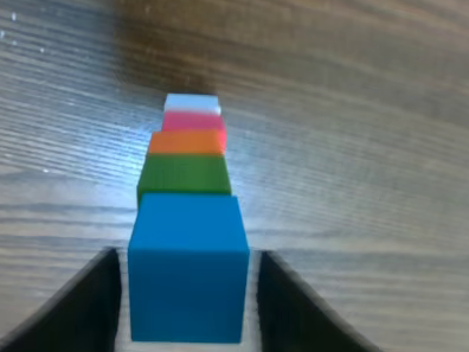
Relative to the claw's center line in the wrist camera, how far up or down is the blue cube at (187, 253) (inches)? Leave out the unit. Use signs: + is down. -0.6
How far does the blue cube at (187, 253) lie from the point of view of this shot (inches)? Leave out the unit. 3.2
